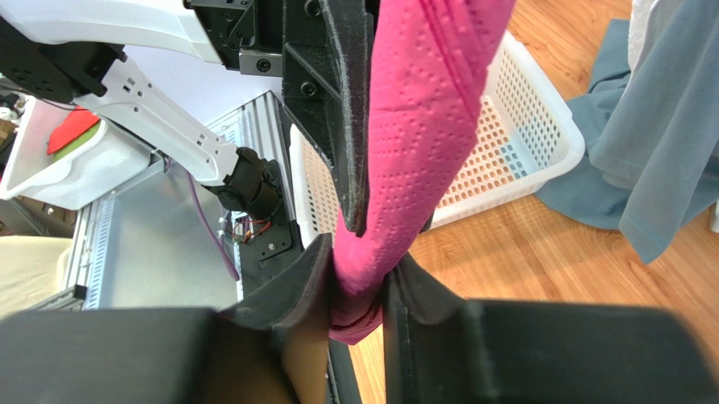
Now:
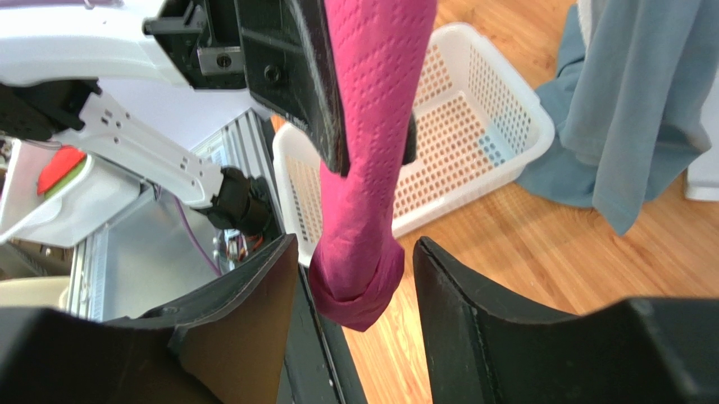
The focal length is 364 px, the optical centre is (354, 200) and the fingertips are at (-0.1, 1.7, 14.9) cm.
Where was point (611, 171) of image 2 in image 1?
[647, 198]
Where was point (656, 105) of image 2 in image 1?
[712, 135]
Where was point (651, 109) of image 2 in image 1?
[705, 138]
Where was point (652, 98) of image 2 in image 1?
[710, 128]
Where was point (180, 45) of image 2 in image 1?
[219, 21]
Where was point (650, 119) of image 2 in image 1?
[701, 149]
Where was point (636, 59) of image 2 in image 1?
[698, 85]
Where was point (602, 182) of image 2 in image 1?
[633, 207]
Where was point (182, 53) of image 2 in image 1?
[220, 30]
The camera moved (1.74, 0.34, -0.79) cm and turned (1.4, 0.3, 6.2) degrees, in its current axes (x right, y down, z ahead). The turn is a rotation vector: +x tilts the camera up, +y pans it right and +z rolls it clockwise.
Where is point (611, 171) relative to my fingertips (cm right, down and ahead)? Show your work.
Match in image 1: (647, 198)
Lens distortion: small
Without the rotation = (647, 198) rotated by (-1.4, -0.3, -6.2) degrees = (642, 175)
Disparity in x = 642 − 611 = 31 px
Pixels from centre = 642 − 354 = 288 px
Depth = (focal length × move right − pixels from centre × move ahead) ÷ disparity = (364 × 1.74 − 288 × (-0.79)) ÷ 31 = (633.36 − (-227.52)) ÷ 31 = 860.88 ÷ 31 = 27.8 cm
Right of the camera ≈ 19.9 cm
Down from the camera ≈ -2.2 cm
From the fingertips = (right, down, depth) − fingertips = (19.9, -2.2, 27.8) − (-0.1, 1.7, 14.9) = (20.0, -3.9, 12.9) cm
Between the fingers? no
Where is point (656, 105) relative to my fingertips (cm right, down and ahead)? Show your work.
Match in image 1: (712, 135)
Lens distortion: small
Without the rotation = (712, 135) rotated by (-1.4, -0.3, -6.2) degrees = (698, 107)
Disparity in x = 698 − 656 = 42 px
Pixels from centre = 698 − 354 = 344 px
Depth = (focal length × move right − pixels from centre × move ahead) ÷ disparity = (364 × 1.74 − 344 × (-0.79)) ÷ 42 = (633.36 − (-271.76)) ÷ 42 = 905.12 ÷ 42 = 21.6 cm
Right of the camera ≈ 18.2 cm
Down from the camera ≈ -5.7 cm
From the fingertips = (right, down, depth) − fingertips = (18.2, -5.7, 21.6) − (-0.1, 1.7, 14.9) = (18.3, -7.4, 6.7) cm
Between the fingers? no
